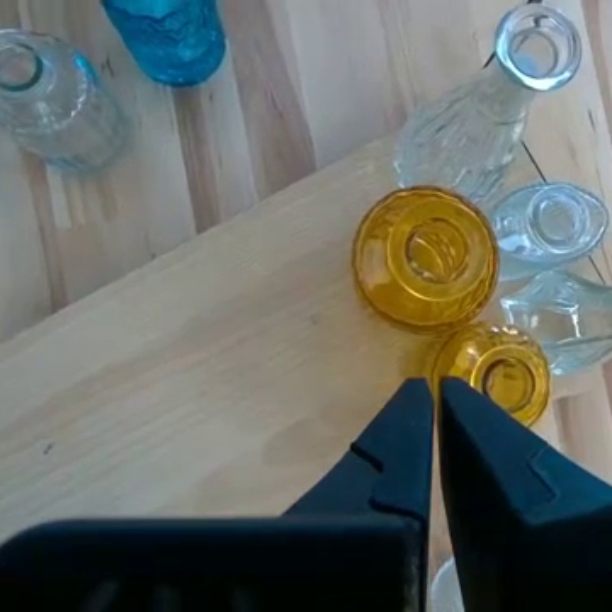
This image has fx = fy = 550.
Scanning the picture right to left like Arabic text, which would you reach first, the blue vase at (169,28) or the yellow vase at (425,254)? The yellow vase
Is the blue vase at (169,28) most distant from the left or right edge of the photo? Right
